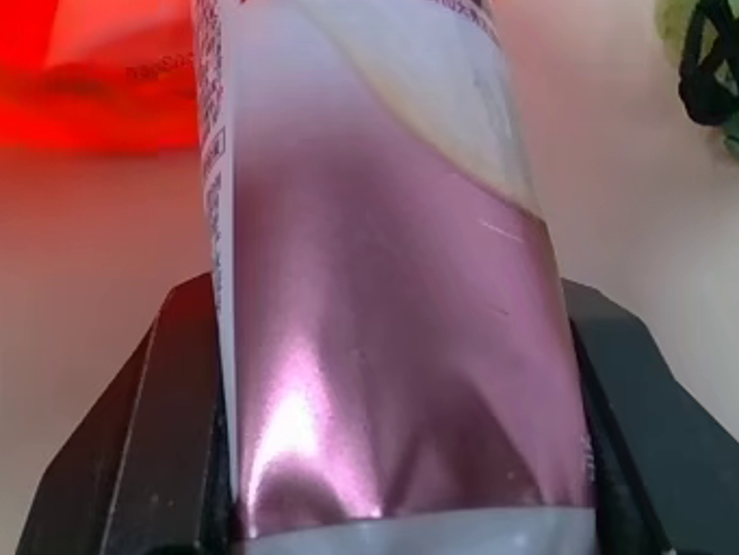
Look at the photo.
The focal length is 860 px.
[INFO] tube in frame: Yes
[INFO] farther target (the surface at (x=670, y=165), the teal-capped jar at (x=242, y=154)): No teal-capped jar in this image
